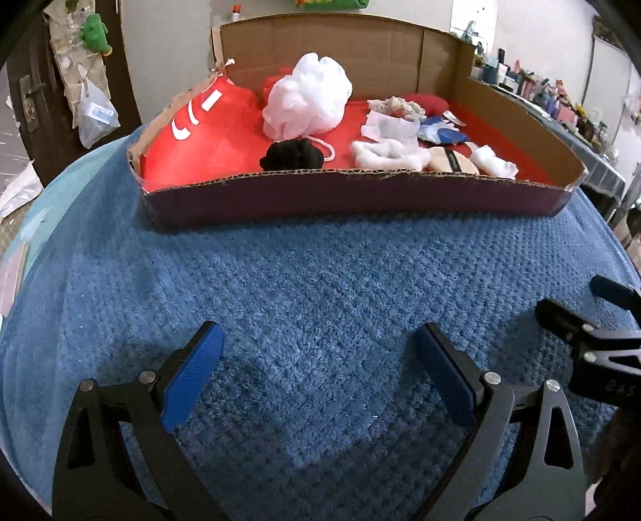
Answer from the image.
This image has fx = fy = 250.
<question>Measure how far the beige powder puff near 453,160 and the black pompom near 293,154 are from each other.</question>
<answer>roughly 13.8 cm</answer>
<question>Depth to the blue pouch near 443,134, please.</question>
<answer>roughly 21.3 cm</answer>
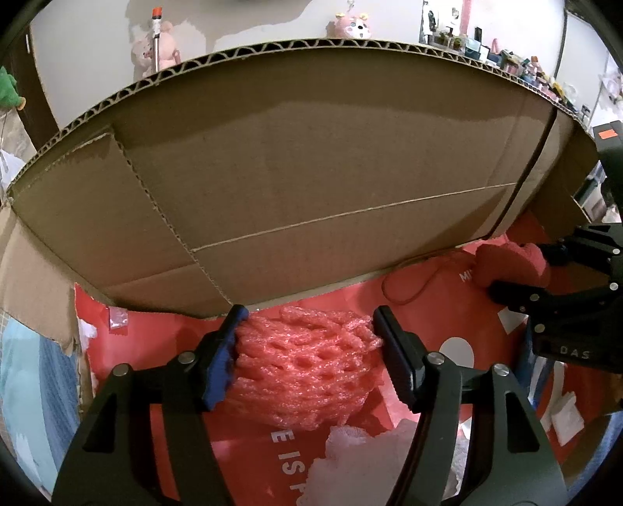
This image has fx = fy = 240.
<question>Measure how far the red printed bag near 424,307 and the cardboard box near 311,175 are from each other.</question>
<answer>roughly 11.9 cm</answer>
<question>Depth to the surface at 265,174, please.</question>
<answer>roughly 7.1 cm</answer>
